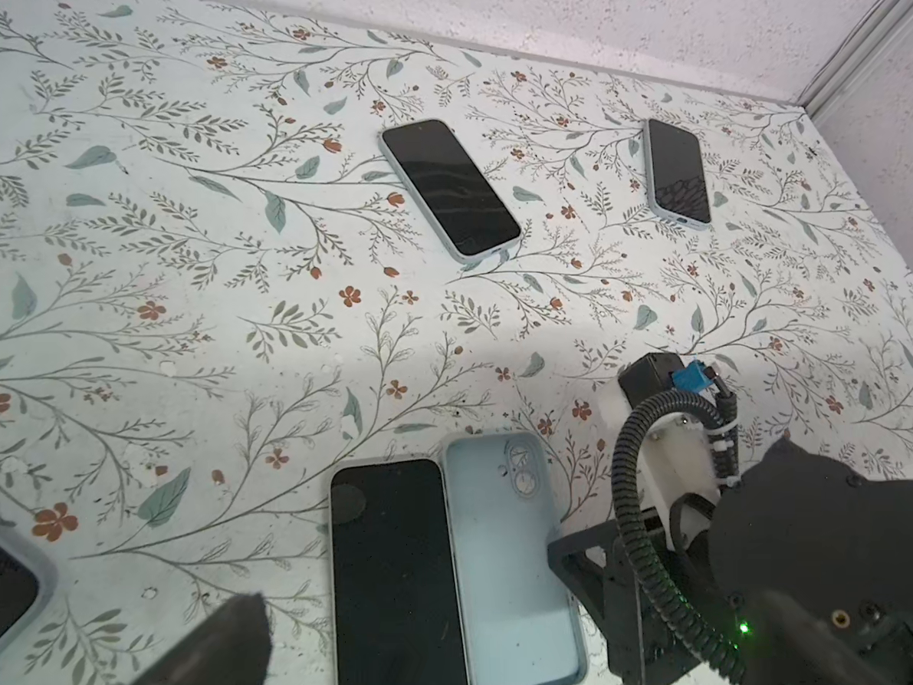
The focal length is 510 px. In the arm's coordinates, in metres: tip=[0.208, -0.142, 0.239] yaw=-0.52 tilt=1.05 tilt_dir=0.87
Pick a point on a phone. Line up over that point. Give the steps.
Phone: pixel (396, 606)
Spot straight below the gripper: (371, 659)
Error right in the image ≈ 0.011 m
Error up in the image ≈ 0.025 m
Image right, in the arm's axes = (cos(yaw), sin(yaw)) = (cos(-0.52), sin(-0.52)) = (0.868, -0.497)
Image up, in the arm's axes = (-sin(yaw), cos(yaw)) = (0.497, 0.868)
Move = error right * image right + error up * image up = 0.011 * (0.868, -0.497) + 0.025 * (0.497, 0.868) = (0.022, 0.016) m
New position = tip + move = (0.208, -0.142) + (0.022, 0.016) = (0.230, -0.126) m
Length of the move = sqrt(0.022^2 + 0.016^2) = 0.027 m
Lined up before moving (within 0.02 m)? 0.027 >= 0.02, so no
